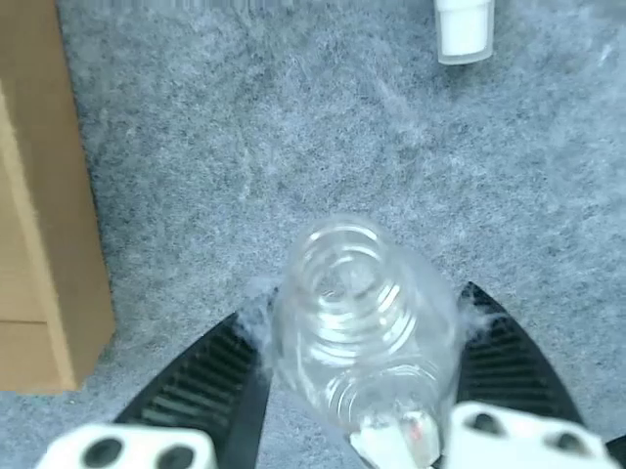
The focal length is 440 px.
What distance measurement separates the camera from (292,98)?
0.511ft

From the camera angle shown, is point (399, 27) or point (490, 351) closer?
point (490, 351)

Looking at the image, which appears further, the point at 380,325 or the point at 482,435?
the point at 380,325

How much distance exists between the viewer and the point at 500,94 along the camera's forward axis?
0.152 metres

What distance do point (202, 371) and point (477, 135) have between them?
0.122 meters

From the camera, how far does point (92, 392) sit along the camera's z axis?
0.745 feet

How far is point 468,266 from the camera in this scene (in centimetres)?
18.3

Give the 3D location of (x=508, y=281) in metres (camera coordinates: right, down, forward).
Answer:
(0.082, 0.020, 0.185)

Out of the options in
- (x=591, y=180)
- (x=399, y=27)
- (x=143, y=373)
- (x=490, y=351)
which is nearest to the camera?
(x=490, y=351)

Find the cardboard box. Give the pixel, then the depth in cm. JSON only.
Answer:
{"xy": [44, 225], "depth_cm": 14.1}

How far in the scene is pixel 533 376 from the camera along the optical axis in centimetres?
8.9

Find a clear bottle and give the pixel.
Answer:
(357, 337)

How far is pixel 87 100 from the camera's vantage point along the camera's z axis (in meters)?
0.159

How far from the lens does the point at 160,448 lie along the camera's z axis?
0.238ft

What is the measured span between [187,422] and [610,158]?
16.4 centimetres

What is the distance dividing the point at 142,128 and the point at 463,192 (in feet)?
0.402

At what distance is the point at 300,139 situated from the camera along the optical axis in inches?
6.40

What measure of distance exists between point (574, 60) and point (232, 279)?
151mm

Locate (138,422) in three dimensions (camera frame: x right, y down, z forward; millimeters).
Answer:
(-32, 35, 81)
